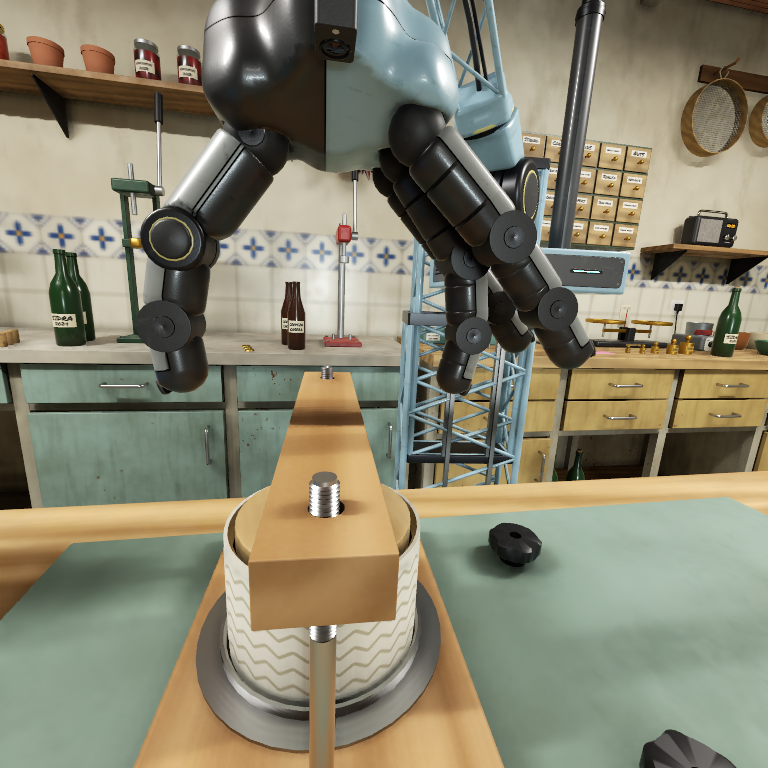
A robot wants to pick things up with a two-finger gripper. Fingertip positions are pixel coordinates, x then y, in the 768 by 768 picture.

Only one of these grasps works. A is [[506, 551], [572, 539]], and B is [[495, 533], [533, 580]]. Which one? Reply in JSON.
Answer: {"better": "B", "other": "finger_hits_object"}

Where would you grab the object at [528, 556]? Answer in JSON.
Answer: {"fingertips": [[475, 544], [551, 565]]}

